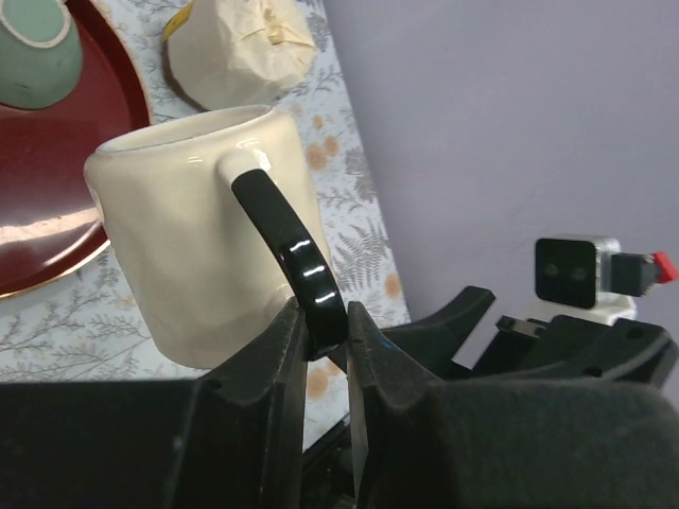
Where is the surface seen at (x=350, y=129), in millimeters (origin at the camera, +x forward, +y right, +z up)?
(644, 30, 199)

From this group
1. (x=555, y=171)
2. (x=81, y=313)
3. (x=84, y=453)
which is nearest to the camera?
(x=84, y=453)

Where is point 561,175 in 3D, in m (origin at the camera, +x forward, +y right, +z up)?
(0.528, 0.295, 0.106)

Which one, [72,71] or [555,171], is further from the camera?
[555,171]

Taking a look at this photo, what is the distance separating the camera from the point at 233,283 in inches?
5.96

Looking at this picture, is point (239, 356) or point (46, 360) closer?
point (239, 356)

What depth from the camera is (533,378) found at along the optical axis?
0.564 ft

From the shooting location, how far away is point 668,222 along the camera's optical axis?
472 mm

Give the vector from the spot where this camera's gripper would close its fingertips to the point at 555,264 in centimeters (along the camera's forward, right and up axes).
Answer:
(9.4, 13.3, 1.4)

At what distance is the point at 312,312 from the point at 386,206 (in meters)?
0.599

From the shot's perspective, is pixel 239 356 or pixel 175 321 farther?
pixel 175 321

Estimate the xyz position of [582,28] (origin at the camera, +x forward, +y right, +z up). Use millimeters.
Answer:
(470, 288, 263)

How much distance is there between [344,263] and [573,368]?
433mm

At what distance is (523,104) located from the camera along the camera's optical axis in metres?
0.531

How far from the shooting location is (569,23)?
47.7 cm

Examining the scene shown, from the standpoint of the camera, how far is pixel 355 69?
0.667 m

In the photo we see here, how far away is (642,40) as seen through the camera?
0.442 m

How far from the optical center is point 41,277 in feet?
1.043

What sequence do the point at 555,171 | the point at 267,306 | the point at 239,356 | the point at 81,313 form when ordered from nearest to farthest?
1. the point at 239,356
2. the point at 267,306
3. the point at 81,313
4. the point at 555,171

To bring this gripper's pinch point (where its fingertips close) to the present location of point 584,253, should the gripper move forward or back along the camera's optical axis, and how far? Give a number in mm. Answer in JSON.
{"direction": "forward", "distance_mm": 81}

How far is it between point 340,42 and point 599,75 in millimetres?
381

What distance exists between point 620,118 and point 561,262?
34.7cm

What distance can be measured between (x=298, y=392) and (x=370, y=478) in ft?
0.107

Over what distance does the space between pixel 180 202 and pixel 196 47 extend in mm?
309

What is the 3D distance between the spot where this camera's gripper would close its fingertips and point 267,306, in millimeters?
23

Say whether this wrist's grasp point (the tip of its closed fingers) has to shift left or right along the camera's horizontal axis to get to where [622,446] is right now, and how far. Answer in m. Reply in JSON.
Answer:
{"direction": "right", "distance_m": 0.023}

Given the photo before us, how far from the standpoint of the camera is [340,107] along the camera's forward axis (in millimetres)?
633
